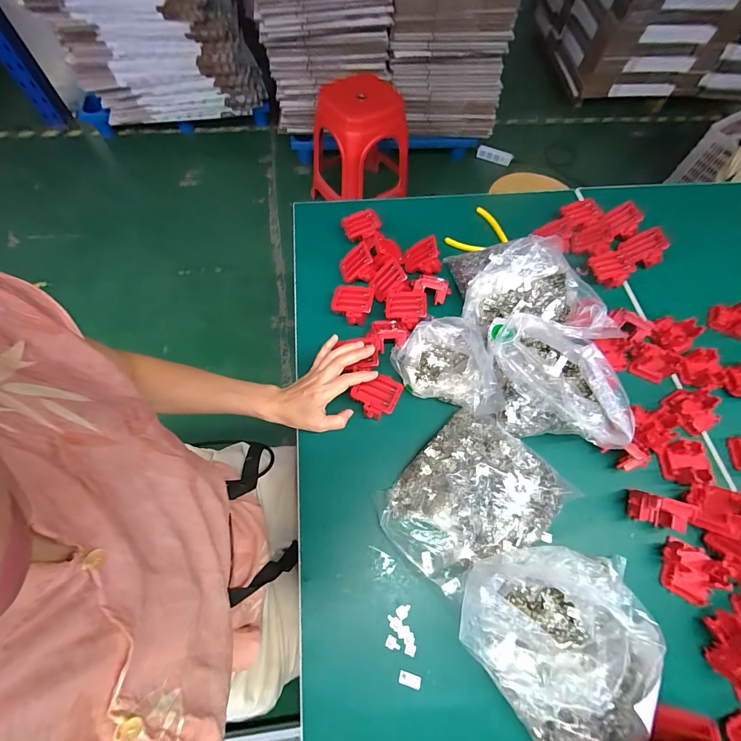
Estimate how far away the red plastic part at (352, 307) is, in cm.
58.6
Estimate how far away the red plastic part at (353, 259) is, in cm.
61.4
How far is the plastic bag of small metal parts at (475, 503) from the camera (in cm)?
44.3
